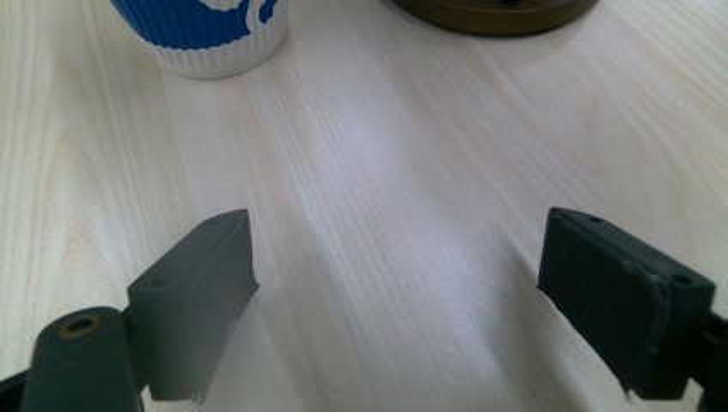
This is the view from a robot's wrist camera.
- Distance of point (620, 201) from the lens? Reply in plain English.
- Estimated at 11.6 centimetres.
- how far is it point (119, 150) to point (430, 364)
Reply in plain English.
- Approximately 12.5 centimetres.
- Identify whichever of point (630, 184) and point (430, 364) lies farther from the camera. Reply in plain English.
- That's point (630, 184).
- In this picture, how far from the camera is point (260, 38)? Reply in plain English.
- I'd say 13.8 centimetres.
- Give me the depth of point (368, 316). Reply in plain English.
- Maybe 10.3 centimetres.
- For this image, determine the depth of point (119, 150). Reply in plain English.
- It's 13.1 centimetres away.
